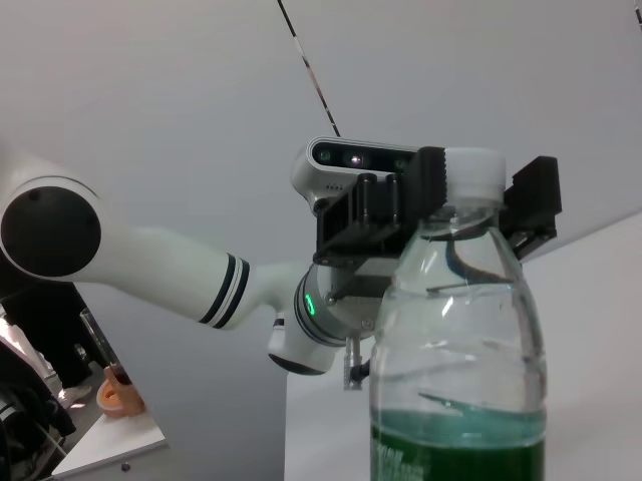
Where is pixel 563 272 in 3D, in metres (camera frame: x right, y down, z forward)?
(0.287, 0.037, 0.745)

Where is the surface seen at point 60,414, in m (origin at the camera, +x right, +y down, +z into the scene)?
(-1.133, 0.733, 2.603)

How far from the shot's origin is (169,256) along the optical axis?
18.55 inches

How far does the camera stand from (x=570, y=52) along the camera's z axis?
2.545ft

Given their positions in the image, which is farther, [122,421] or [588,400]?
[122,421]

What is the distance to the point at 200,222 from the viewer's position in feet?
2.642

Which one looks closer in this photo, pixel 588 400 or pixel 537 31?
pixel 588 400

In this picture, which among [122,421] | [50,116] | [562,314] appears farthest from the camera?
[122,421]

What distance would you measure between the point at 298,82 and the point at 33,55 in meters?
0.320

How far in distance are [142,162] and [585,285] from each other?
55.5 cm

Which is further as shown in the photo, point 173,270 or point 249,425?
point 249,425

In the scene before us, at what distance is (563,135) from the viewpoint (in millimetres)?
800

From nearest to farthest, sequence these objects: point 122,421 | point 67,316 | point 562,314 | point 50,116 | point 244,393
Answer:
point 562,314, point 50,116, point 244,393, point 122,421, point 67,316

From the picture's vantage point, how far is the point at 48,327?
9.400 ft

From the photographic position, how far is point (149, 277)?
0.467 meters

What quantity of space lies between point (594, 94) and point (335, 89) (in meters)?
0.333

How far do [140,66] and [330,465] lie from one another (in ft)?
1.703

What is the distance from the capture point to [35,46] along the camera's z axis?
73.9 cm

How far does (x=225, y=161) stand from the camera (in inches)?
31.05

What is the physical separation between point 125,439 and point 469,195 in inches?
52.93

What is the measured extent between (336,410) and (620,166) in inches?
19.45

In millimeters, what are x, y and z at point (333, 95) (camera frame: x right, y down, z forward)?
(7, -187, 777)

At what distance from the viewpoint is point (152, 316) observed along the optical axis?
0.822m
